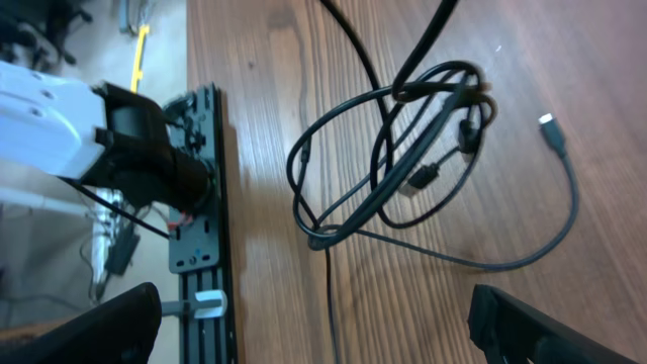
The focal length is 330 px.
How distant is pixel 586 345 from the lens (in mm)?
62

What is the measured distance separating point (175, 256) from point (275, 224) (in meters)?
0.12

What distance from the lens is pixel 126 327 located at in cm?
7.8

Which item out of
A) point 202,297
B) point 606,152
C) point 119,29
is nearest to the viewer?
point 606,152

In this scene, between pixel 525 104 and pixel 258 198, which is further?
pixel 258 198

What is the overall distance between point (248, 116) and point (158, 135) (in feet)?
0.49

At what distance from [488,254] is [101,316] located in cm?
29.8

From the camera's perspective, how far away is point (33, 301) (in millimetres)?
1616

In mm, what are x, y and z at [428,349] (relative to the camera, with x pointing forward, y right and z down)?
(285, 94, 147)

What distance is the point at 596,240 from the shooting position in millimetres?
268

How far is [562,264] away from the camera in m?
0.27

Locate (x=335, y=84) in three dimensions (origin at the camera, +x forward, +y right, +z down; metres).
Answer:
(0.399, 0.018, -0.118)

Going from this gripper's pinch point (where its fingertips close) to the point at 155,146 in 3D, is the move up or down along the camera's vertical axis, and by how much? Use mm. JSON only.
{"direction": "up", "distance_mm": 66}

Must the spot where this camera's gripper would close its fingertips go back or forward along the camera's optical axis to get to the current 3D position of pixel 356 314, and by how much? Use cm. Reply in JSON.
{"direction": "forward", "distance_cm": 21.9}

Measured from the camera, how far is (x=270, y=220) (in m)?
0.38

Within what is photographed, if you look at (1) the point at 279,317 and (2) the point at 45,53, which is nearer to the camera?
(1) the point at 279,317

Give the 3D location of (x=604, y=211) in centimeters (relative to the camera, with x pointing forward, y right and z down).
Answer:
(27.2, 23.8, 2.6)

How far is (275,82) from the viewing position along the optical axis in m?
0.43

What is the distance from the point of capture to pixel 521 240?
0.29 metres

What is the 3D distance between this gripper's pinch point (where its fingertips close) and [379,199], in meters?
0.07

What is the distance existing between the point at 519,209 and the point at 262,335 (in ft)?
0.91

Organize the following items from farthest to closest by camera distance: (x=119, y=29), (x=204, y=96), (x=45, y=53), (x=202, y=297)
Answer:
(x=45, y=53)
(x=119, y=29)
(x=204, y=96)
(x=202, y=297)

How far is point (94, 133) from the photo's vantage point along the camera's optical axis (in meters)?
0.25

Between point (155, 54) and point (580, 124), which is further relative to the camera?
point (155, 54)

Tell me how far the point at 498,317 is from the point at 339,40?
396 millimetres

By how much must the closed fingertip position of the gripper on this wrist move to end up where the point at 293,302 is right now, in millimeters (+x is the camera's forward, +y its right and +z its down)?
(242, -27, 91)

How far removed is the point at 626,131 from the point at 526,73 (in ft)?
0.32
